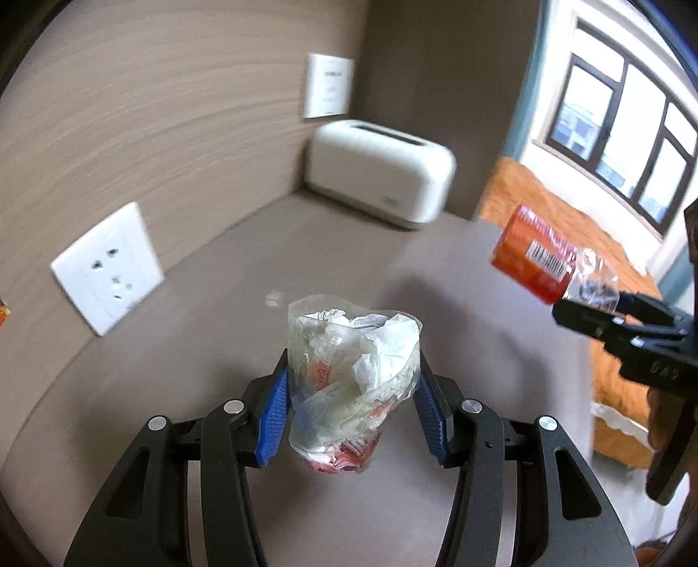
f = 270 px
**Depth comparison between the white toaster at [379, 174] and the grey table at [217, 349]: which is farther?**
The white toaster is the farther one.

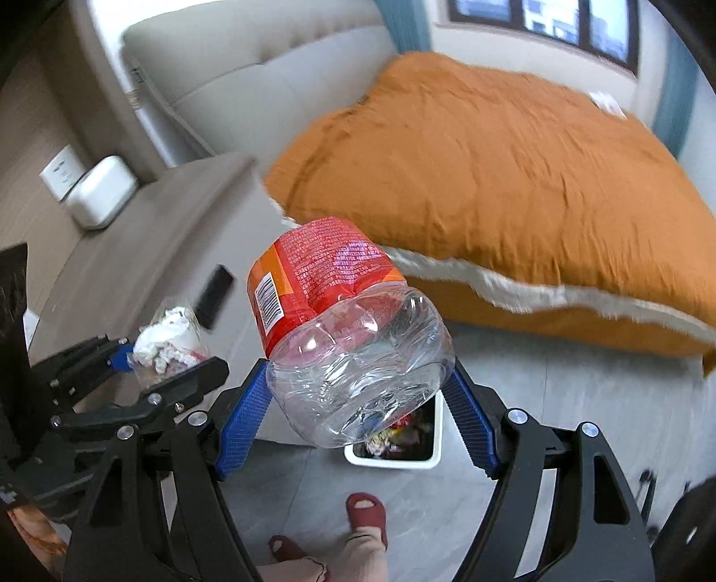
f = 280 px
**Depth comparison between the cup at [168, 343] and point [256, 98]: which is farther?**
Point [256, 98] is the farther one.

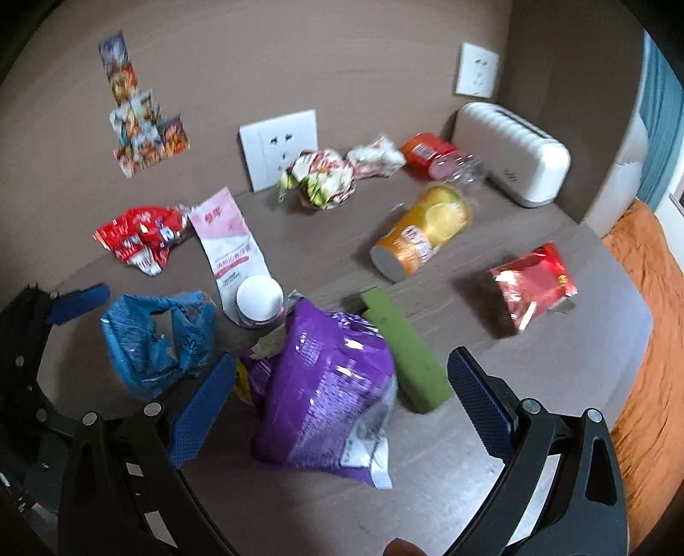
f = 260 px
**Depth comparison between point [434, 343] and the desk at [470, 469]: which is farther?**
Point [434, 343] is the farther one.

